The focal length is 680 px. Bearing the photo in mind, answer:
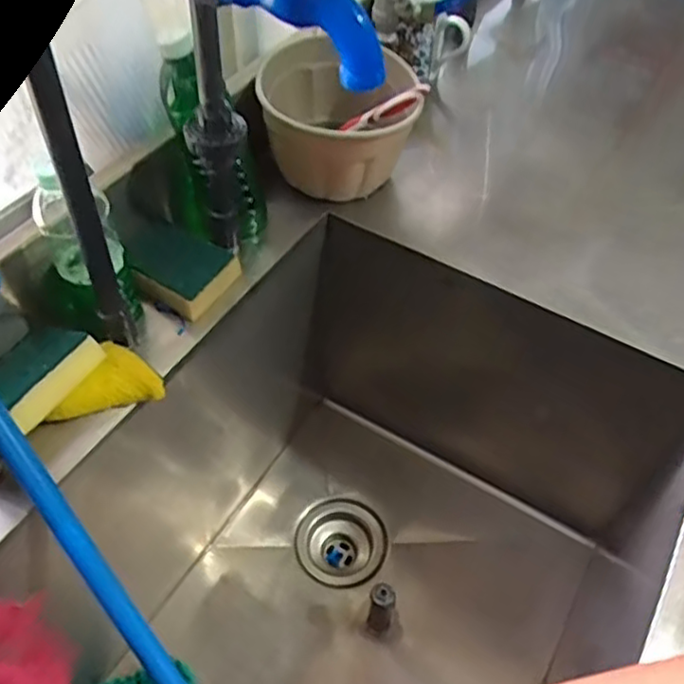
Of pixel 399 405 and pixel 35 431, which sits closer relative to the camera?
pixel 35 431

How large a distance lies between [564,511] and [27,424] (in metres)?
0.639

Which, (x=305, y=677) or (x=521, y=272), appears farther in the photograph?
(x=305, y=677)

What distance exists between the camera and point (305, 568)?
0.846 metres

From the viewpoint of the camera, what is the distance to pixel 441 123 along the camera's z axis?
919mm

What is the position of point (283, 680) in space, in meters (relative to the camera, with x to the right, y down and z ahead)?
(-0.065, 0.378, 0.758)

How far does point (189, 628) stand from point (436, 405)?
0.396 m

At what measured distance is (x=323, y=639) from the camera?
0.792 m

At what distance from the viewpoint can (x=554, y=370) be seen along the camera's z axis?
28.60 inches

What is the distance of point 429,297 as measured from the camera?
2.443 ft

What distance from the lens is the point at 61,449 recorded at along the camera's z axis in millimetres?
574

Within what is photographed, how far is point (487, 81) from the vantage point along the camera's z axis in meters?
1.179

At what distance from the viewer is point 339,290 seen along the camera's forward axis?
804 millimetres

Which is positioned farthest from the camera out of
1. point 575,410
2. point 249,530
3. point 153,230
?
point 249,530

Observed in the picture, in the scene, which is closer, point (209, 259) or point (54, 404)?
point (54, 404)

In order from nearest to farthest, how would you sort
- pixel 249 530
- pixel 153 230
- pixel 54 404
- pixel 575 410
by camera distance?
pixel 54 404, pixel 153 230, pixel 575 410, pixel 249 530

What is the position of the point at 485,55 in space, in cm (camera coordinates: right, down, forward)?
(24.6, -49.2, 116.5)

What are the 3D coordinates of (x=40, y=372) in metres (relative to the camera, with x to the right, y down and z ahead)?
(-0.235, 0.024, 0.529)

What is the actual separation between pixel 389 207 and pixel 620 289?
10.21 inches

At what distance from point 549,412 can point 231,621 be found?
17.41 inches

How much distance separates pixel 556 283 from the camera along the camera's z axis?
2.188 ft

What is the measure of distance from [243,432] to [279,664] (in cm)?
29.8

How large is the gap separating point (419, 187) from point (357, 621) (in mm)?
516
